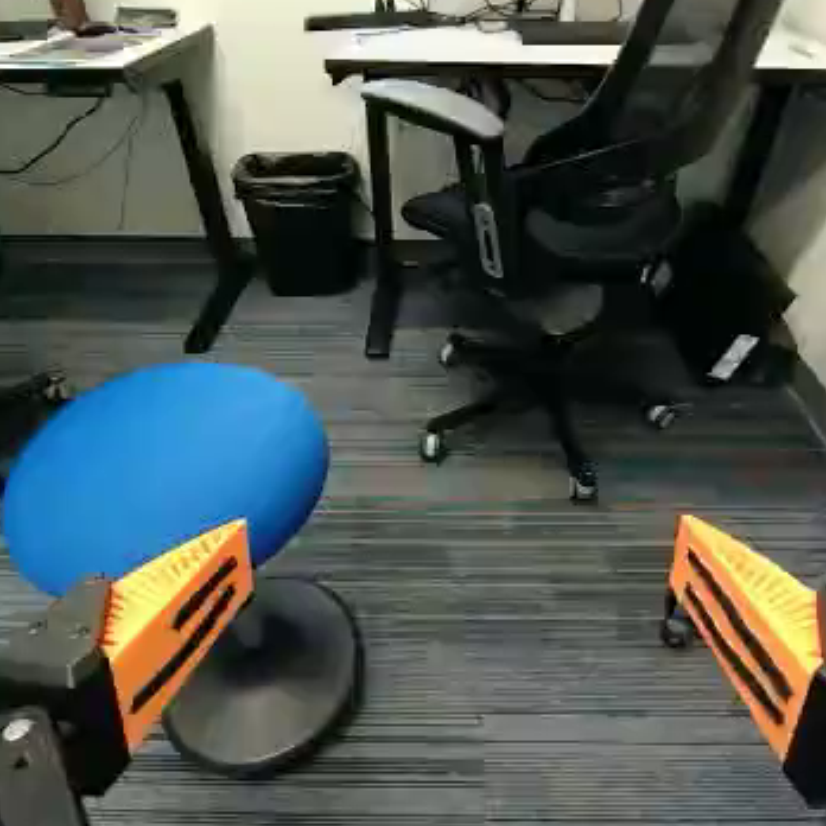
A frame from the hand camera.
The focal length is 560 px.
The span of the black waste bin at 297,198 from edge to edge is 30.9 centimetres.
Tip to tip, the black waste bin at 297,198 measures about 44.8 centimetres.
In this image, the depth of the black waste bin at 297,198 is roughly 172.5 centimetres.
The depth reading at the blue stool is 56.0 centimetres.
